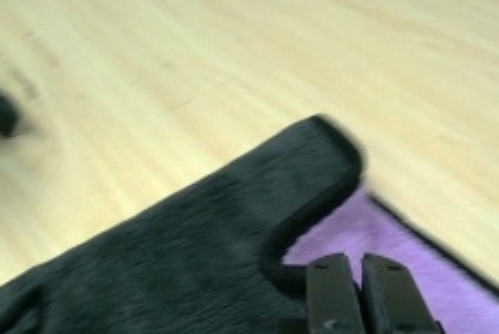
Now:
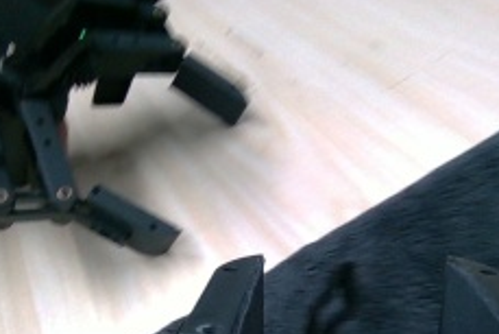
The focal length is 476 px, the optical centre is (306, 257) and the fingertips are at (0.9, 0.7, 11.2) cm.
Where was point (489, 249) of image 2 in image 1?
[202, 270]
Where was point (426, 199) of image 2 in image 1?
[151, 223]
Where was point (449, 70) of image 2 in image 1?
[227, 98]
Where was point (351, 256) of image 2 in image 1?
[72, 277]
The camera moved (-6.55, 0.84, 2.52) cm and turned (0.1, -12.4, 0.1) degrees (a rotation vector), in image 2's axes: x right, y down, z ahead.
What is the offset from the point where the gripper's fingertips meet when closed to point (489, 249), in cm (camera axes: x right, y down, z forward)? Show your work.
Same point in image 1: (202, 270)
Lens distortion: small
With the camera's turn undone = (202, 270) rotated by (-0.1, 12.4, -0.1) degrees = (307, 271)
Shift in x = 307 - 489 = -182 px
Pixels from centre = 307 - 306 = 1 px
Depth = (focal length * move right - pixels from centre * move ahead) / shift = (476 * (-6.55) - 1 * 2.52) / (-182) = (-3117.8 - 2.52) / (-182) = -3120.32 / (-182) = 17.1 cm
Right of the camera = (x - centre x) * depth / focal length = (489 - 306) * 17.1 / 476 = 6.6 cm
Down from the camera = (y - centre y) * depth / focal length = (249 - 257) * 17.1 / 476 = -0.3 cm
Offset = (right, down, depth) - fingertips = (6.6, -0.3, 17.1) - (0.9, 0.7, 11.2) = (5.7, -1.0, 5.9) cm
Between the fingers? no
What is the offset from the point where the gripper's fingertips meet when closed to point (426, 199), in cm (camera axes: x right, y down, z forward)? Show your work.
Same point in image 1: (151, 223)
Lens distortion: small
With the camera's turn undone = (151, 223) rotated by (-0.1, 12.4, -0.1) degrees = (259, 226)
Shift in x = 259 - 426 = -167 px
Pixels from centre = 259 - 306 = -47 px
Depth = (focal length * move right - pixels from centre * move ahead) / shift = (476 * (-6.55) - (-47) * 2.52) / (-167) = (-3117.8 - (-118.44)) / (-167) = -2999.36 / (-167) = 18.0 cm
Right of the camera = (x - centre x) * depth / focal length = (426 - 306) * 18.0 / 476 = 4.5 cm
Down from the camera = (y - centre y) * depth / focal length = (199 - 257) * 18.0 / 476 = -2.2 cm
Offset = (right, down, depth) - fingertips = (4.5, -2.2, 18.0) - (0.9, 0.7, 11.2) = (3.6, -2.9, 6.8) cm
Between the fingers? no
